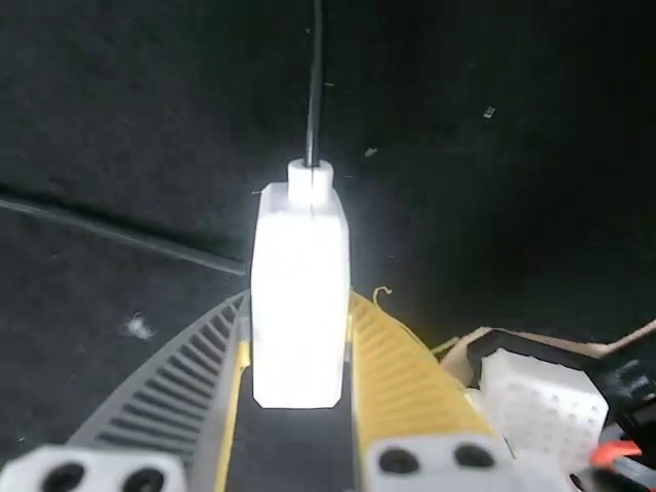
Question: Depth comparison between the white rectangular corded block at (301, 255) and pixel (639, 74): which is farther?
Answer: Pixel (639, 74).

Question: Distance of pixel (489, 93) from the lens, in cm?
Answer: Roughly 14.8 cm.

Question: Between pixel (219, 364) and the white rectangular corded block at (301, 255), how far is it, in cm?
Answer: Roughly 3.1 cm.

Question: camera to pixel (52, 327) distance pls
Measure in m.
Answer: Roughly 0.180 m.

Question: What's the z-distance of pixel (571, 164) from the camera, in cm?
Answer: Roughly 16.0 cm.

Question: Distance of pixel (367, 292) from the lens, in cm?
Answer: Roughly 18.1 cm.

